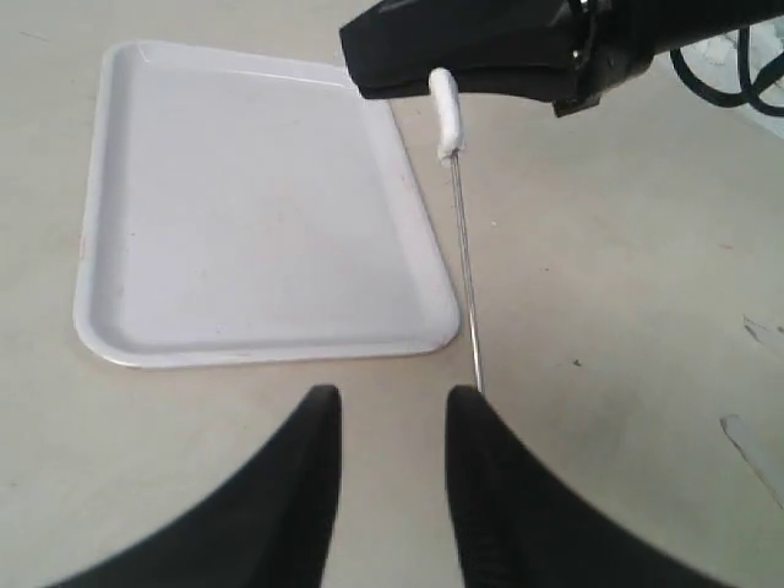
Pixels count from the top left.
Query: Gripper pointing at the white tray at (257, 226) with under 1 inch of offset from its axis?
Result: no
Query: Along the approach vector, what's the offset from the TCP to the white tray?
Result: It's 9.3 inches.
